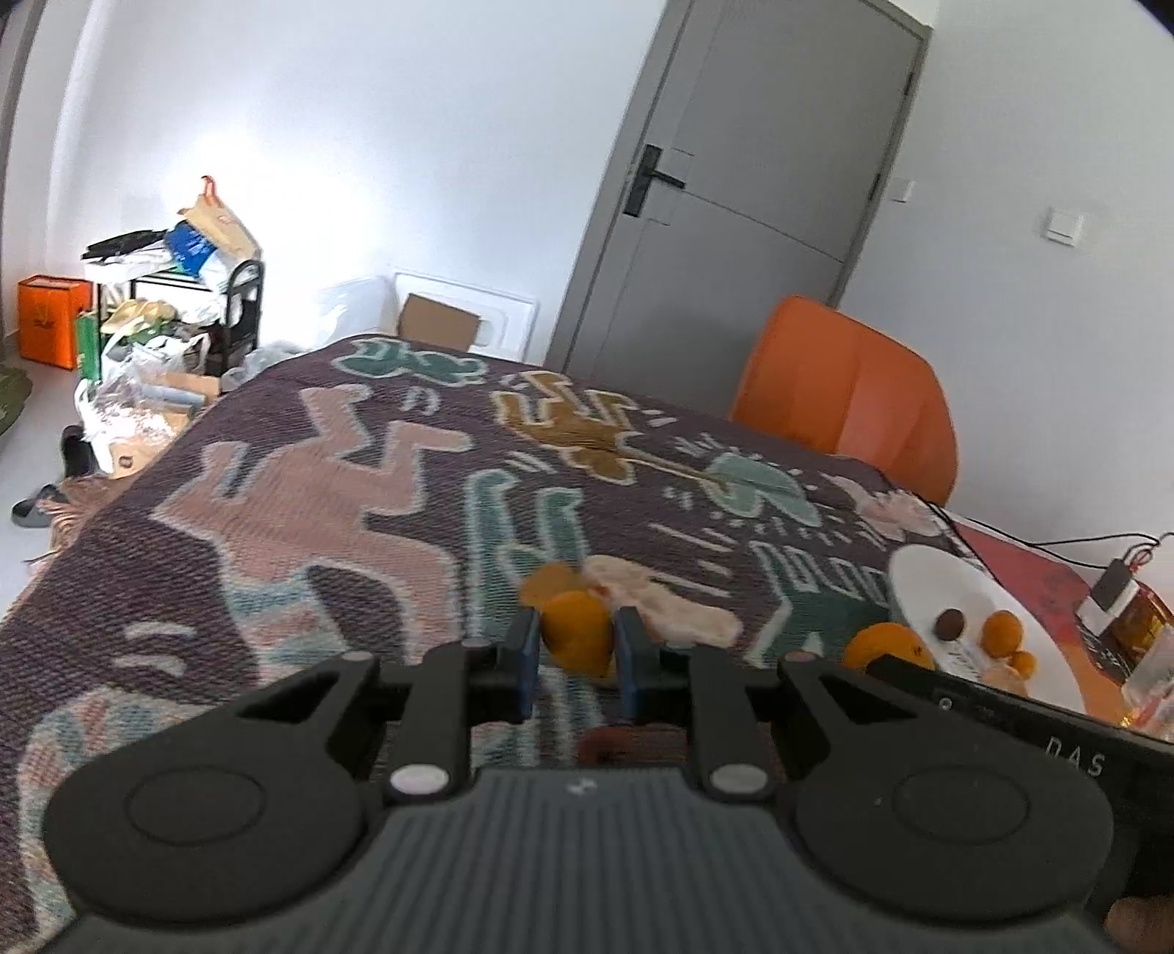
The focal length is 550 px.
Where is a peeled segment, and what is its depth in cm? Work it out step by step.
Location: (661, 602)
Edges: (583, 566), (732, 645)
Apparent size = √((732 − 583)² + (645 − 566)²) = 169 px
Physical size ≈ 8.5 cm
Depth = focal length × physical size ÷ apparent size = 550 × 8.5 ÷ 169 = 27.7 cm
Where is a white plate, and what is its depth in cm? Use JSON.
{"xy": [932, 588], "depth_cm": 35.4}
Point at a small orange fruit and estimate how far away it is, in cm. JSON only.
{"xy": [578, 637], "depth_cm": 13.7}
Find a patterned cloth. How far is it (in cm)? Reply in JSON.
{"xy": [309, 514], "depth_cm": 25.1}
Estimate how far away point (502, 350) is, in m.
1.677
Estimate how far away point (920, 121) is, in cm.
122.3
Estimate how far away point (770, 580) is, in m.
0.333
